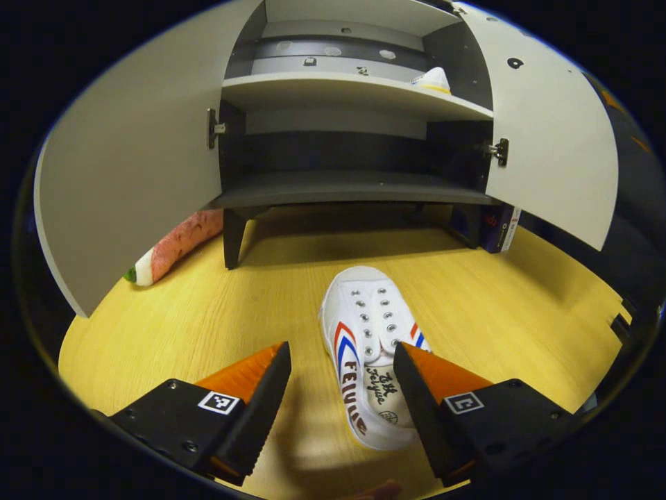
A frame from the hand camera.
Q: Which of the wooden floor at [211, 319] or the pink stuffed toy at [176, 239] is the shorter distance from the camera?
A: The wooden floor.
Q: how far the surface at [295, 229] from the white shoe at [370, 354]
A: 35.5 centimetres.
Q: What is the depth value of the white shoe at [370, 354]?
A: 15.6 centimetres.
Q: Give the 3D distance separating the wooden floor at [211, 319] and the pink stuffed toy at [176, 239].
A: 19.1 centimetres.
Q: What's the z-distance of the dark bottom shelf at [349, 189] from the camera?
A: 28.2 centimetres.
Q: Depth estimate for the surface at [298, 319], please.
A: 24.4 centimetres.
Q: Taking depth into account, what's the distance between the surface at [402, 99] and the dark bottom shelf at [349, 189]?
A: 21.1 centimetres.
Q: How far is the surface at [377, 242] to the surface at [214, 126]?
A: 35.0 centimetres.
